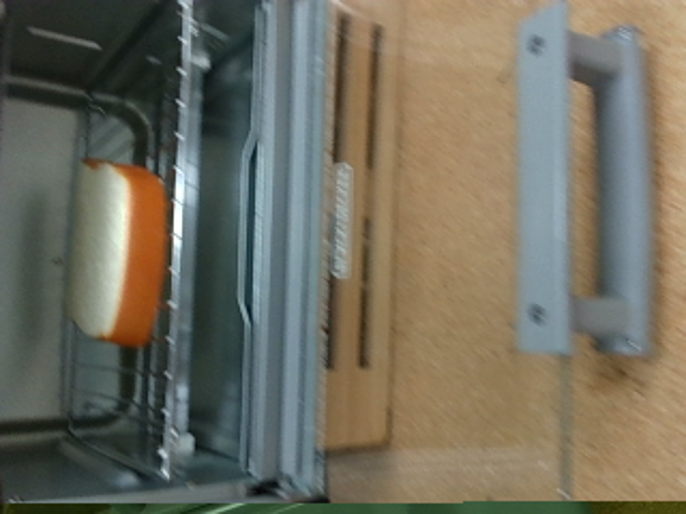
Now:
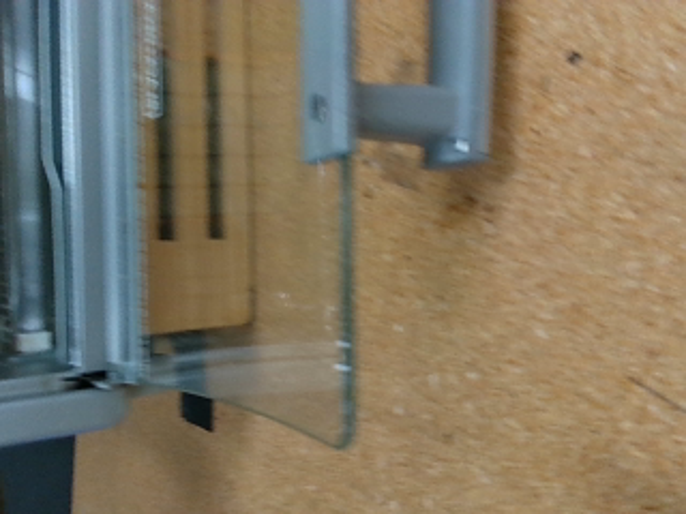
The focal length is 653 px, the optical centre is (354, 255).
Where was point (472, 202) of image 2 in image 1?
[622, 374]
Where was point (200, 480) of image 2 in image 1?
out of view
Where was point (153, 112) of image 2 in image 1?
[340, 273]
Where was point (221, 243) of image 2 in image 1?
[368, 371]
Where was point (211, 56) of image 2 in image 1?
[367, 220]
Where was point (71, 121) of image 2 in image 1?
[266, 271]
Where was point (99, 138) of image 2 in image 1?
[285, 285]
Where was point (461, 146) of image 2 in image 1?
[635, 345]
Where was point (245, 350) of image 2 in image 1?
[379, 464]
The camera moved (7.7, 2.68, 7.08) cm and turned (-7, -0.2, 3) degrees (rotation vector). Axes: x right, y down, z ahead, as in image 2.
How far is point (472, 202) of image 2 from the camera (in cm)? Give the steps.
Same point in image 1: (622, 374)
Lens distortion: small
Corrected for the turn = (622, 374) rotated by (7, 0.2, -3) degrees = (625, 279)
Disparity in x = 625 - 472 = 153 px
Pixels from centre = 625 - 354 = 271 px
Depth = (focal length * move right - pixels from centre * move ahead) / disparity = (653 * 7.7 - 271 * 7.08) / 153 = (5028.1 - 1918.68) / 153 = 3109.42 / 153 = 20.3 cm
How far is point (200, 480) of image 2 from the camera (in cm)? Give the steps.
Same point in image 1: out of view, so can't triangulate
Estimated depth ~ 41.4 cm
